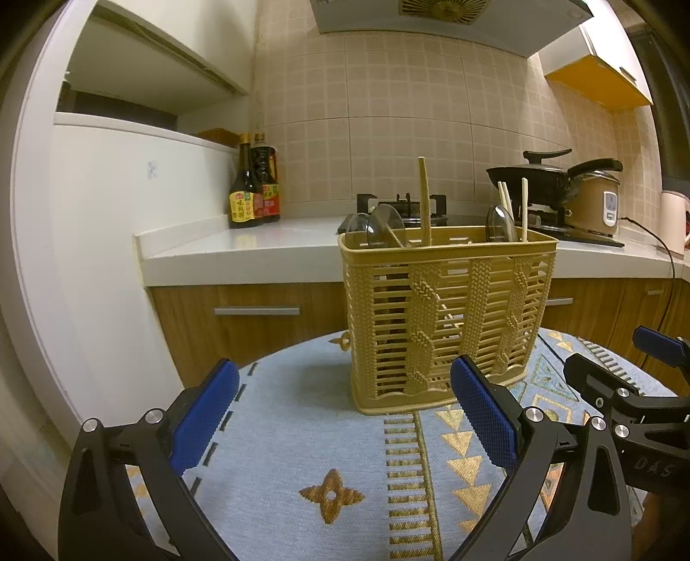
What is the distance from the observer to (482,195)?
836 millimetres

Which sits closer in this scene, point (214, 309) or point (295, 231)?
point (214, 309)

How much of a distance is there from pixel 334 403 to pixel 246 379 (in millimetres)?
104

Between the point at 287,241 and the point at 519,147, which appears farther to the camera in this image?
the point at 519,147

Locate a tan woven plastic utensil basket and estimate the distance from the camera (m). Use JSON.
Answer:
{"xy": [444, 319], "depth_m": 0.179}

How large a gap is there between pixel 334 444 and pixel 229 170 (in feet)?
2.504

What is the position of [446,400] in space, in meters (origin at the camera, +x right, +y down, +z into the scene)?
(0.092, 0.102, 0.209)

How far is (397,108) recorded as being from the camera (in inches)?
29.87

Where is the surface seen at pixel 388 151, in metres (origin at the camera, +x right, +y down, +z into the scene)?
(0.151, -0.459, 0.814)

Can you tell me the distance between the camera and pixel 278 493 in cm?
13.9

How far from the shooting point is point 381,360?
194 millimetres

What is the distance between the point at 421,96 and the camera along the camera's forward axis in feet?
2.410

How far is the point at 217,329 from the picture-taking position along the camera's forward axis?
404mm

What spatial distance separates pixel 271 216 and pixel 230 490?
74.0cm

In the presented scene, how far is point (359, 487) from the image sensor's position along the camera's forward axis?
0.144 meters

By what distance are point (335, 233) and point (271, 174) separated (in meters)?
0.440

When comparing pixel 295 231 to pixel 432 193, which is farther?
pixel 432 193

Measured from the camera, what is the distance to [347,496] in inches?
5.40

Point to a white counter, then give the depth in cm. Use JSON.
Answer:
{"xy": [241, 250], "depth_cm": 34.6}

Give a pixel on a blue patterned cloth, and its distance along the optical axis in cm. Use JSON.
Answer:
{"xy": [302, 453], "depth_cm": 17.4}
